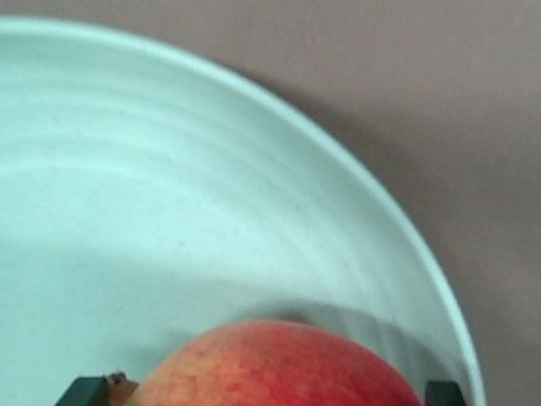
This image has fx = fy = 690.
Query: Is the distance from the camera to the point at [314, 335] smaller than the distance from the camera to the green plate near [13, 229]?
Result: yes
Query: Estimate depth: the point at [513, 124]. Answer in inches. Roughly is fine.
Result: 7 in
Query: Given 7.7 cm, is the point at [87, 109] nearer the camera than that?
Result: no
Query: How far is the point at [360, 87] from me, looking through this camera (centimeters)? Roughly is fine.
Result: 18 cm
